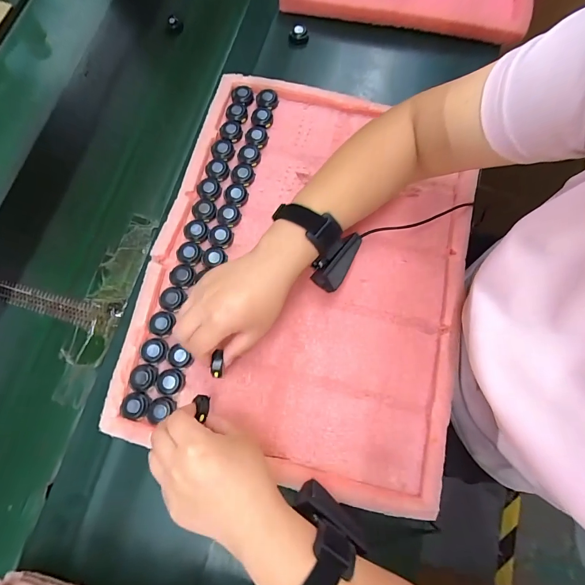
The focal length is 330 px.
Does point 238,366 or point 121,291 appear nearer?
point 238,366

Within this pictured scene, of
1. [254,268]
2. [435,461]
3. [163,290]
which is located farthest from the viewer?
[163,290]

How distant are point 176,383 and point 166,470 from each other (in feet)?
0.387

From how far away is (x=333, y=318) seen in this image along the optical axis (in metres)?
0.406

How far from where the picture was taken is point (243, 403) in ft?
1.253

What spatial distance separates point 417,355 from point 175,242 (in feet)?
1.083

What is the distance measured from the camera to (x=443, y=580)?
96.4 centimetres

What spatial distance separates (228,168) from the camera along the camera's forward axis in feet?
1.460

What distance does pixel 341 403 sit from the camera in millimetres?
385

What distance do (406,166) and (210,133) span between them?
0.273m

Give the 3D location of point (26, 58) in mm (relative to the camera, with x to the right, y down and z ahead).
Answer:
(-543, -477, 672)

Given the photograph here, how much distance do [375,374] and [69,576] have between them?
383mm

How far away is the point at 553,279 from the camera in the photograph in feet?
0.888

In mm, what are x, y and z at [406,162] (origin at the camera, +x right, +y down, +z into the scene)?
(121, -138, 353)

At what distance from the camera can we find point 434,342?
15.77 inches

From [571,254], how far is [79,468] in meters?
0.528

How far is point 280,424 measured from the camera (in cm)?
37.8

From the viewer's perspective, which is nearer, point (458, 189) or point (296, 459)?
point (296, 459)

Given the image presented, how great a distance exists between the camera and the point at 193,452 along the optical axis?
0.260m

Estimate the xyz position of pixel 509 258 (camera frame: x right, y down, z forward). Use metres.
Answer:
(0.195, -0.030, 0.302)

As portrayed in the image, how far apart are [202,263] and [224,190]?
0.350ft

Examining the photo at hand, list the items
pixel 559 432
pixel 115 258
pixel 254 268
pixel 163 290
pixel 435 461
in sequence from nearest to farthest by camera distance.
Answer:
1. pixel 559 432
2. pixel 254 268
3. pixel 435 461
4. pixel 163 290
5. pixel 115 258

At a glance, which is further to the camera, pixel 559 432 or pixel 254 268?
pixel 254 268
